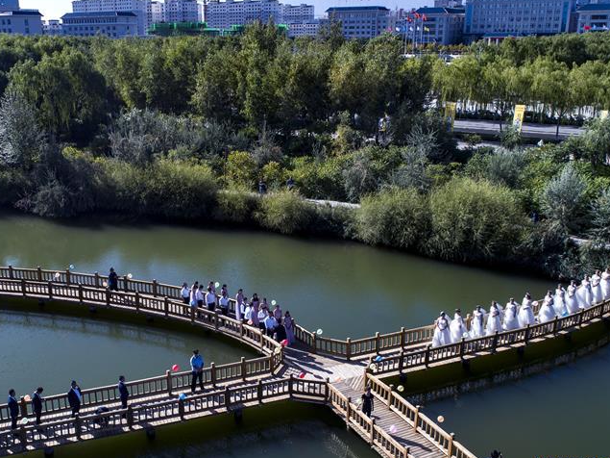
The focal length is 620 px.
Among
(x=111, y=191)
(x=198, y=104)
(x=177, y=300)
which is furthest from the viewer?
(x=198, y=104)

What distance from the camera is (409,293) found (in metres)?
23.9

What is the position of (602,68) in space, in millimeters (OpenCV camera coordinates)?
(22655, -12239, 48826)

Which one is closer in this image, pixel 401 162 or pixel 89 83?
pixel 401 162

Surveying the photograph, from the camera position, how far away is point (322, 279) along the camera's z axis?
24.8 m

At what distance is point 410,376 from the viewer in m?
17.6

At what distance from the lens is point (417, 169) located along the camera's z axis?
29575 millimetres

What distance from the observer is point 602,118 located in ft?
111

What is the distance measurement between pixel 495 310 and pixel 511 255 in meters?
7.69

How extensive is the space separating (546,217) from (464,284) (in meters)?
4.72

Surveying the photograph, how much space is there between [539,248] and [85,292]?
1739cm

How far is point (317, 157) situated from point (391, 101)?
22.1ft

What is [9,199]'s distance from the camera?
1295 inches

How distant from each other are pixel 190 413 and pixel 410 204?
1535 centimetres

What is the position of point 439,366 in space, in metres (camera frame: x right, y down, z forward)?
(3.71, 3.80, 17.52)

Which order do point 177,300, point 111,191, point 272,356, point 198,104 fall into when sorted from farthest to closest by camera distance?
point 198,104, point 111,191, point 177,300, point 272,356

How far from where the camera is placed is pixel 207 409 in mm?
15202

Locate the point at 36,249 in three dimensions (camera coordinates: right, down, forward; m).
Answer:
(-12.48, 0.97, 27.82)

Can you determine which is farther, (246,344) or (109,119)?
(109,119)

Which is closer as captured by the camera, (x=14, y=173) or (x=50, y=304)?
(x=50, y=304)

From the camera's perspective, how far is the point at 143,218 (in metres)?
31.8

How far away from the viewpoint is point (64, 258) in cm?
2667

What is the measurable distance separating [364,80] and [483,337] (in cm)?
2216
